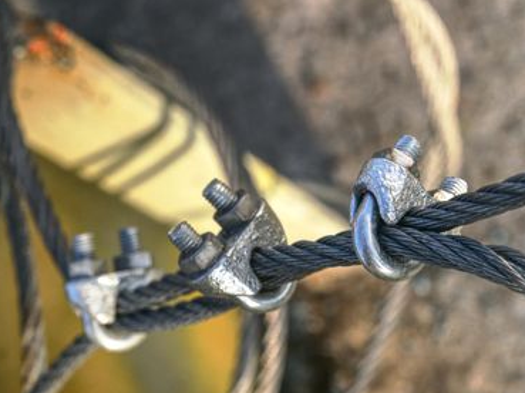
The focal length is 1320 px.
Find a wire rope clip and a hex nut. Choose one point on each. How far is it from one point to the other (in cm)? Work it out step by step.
Wire rope clip: pixel (391, 204), depth ≈ 45.1 cm
Hex nut: pixel (201, 255), depth ≈ 48.7 cm
Gap in the image plane ≈ 6.9 cm
Depth gap = 48.7 - 45.1 = 3.6 cm
Straight-line distance = √(gap in the image plane² + depth gap²) = √(6.9² + 3.6²) = 7.8 cm
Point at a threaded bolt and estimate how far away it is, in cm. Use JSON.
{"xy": [83, 257], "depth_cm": 57.6}
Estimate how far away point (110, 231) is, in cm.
77.1
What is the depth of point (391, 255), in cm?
45.7
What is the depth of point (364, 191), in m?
0.457
